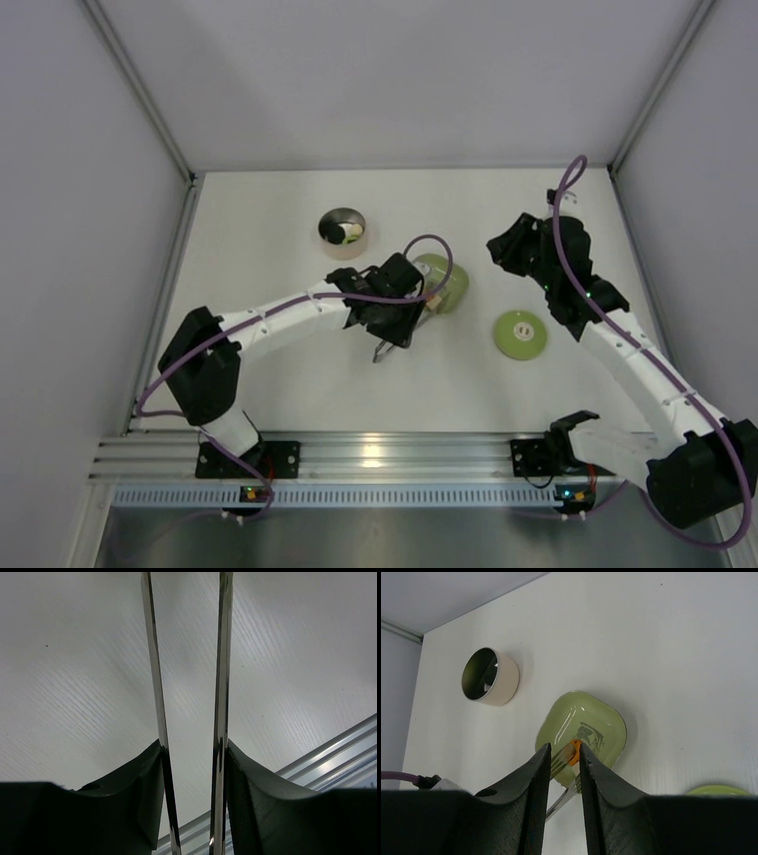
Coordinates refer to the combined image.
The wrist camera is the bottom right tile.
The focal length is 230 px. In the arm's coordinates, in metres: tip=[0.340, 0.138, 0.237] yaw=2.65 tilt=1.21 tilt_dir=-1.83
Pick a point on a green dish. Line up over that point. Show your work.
Green dish: at (610, 728)
Spot straight below the gripper: (644, 765)
Offset right in the image ≈ -0.044 m
Offset up in the image ≈ 0.057 m
Image right, in the arm's axes = (cos(yaw), sin(yaw)) = (cos(2.65), sin(2.65)) = (-0.882, 0.472)
Image up, in the arm's axes = (-sin(yaw), cos(yaw)) = (-0.472, -0.882)
Move = offset right × image right + offset up × image up = -0.044 × (-0.882, 0.472) + 0.057 × (-0.472, -0.882) = (0.012, -0.071) m
Goal = tip + move = (0.340, 0.138) + (0.012, -0.071) = (0.352, 0.067) m
Length of the move = √(0.012² + (-0.071)²) = 0.072 m
Already lined up (within 0.02 m)? 0.072 ≥ 0.02, so no
